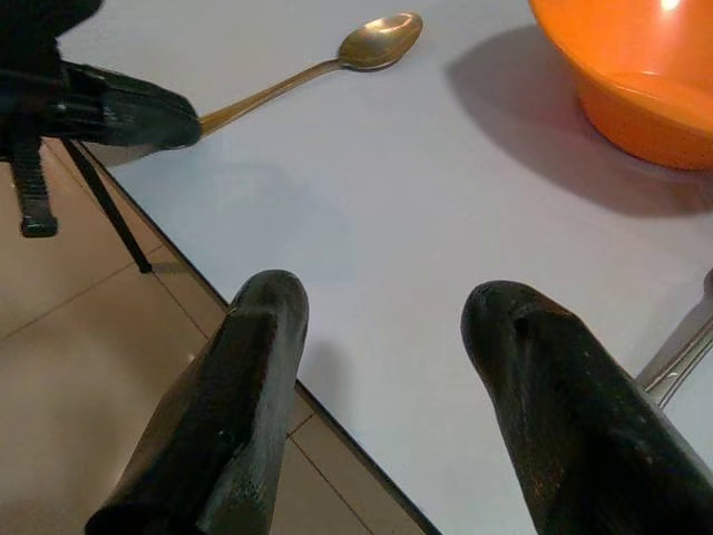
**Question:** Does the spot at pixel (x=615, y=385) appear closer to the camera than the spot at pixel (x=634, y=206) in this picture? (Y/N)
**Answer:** Y

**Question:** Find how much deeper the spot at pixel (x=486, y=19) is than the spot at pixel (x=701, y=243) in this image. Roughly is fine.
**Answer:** 11 cm

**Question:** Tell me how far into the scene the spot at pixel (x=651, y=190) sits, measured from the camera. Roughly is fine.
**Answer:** 22 cm

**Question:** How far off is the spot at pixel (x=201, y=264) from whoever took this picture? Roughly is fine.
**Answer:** 19 cm

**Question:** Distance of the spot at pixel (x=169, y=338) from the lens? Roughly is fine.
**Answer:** 89 cm

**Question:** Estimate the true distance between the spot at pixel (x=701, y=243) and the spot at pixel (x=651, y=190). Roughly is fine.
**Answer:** 3 cm

